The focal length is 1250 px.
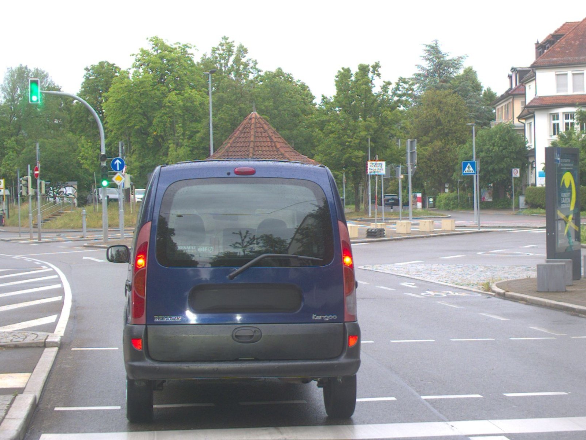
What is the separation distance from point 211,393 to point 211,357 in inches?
10.3

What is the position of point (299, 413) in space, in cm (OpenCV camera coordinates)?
(5, 133, 865)

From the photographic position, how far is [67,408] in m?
9.47

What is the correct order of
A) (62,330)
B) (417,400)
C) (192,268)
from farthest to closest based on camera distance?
(62,330), (417,400), (192,268)

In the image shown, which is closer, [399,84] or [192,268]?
[192,268]

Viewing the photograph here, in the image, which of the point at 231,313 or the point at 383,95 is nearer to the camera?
the point at 231,313

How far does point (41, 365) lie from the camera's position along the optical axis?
11742 millimetres

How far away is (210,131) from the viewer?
77737 mm

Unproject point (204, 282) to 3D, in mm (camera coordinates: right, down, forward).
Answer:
(-561, 394, 8013)

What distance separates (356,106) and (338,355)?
6794 centimetres

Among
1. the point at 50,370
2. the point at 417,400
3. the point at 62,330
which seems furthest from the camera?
the point at 62,330

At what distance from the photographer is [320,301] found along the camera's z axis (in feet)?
26.5

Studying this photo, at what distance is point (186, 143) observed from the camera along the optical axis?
7835cm

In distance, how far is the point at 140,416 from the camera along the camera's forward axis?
324 inches

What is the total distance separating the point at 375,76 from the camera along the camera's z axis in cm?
7618

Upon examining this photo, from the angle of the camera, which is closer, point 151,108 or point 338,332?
point 338,332

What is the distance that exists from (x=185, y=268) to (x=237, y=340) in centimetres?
56

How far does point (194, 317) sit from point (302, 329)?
695 mm

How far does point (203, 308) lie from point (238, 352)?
1.18ft

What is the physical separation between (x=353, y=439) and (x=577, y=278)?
14.1m

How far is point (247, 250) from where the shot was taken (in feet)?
27.4

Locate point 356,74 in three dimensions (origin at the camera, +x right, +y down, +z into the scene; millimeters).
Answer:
(3804, -8603, 74969)

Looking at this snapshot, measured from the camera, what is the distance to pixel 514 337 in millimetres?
14421
